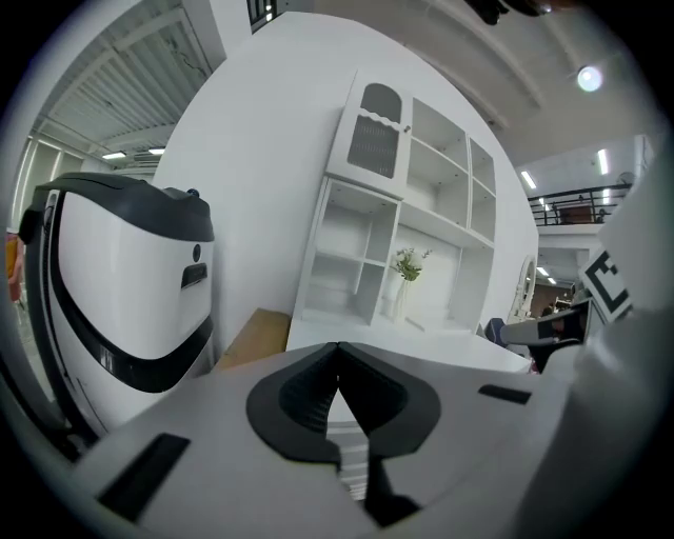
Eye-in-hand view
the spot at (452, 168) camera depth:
0.634 metres
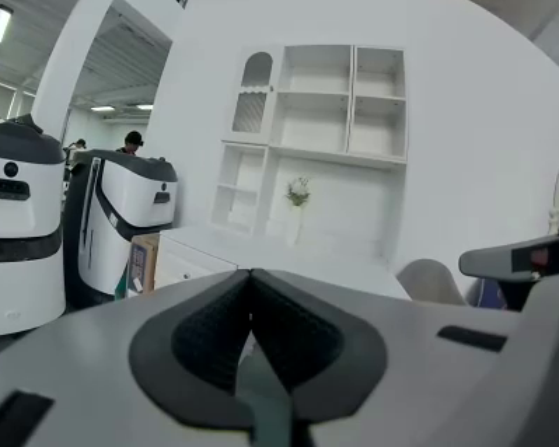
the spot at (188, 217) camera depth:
1.526 metres
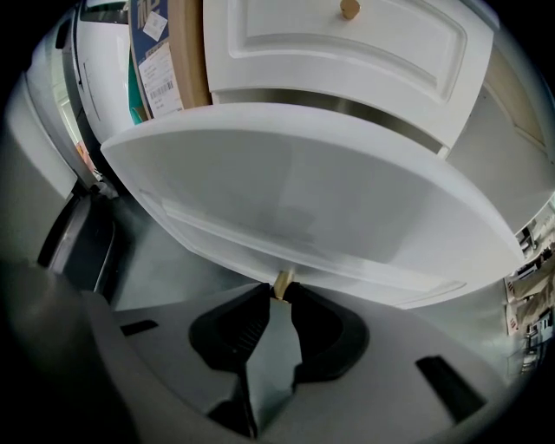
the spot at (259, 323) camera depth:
0.088 metres
